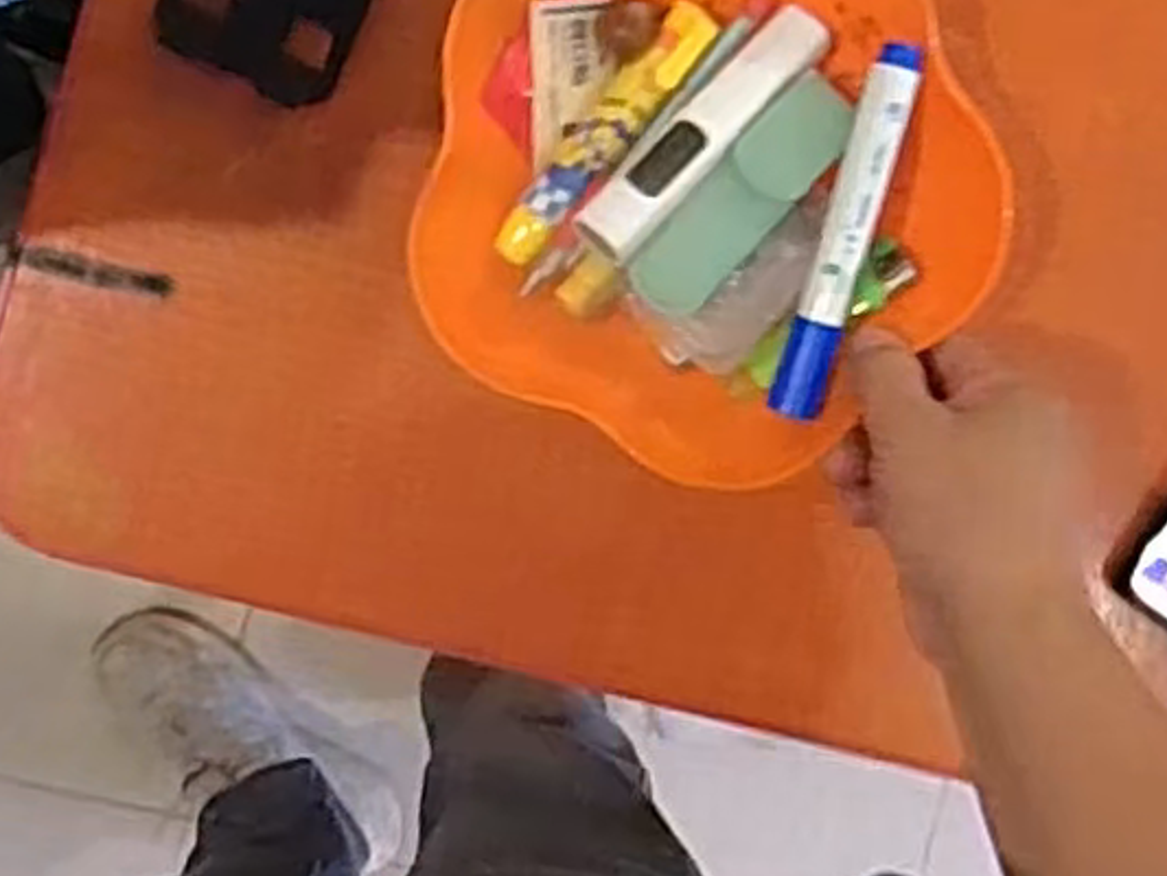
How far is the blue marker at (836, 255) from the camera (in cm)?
48.8
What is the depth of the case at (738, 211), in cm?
49.1
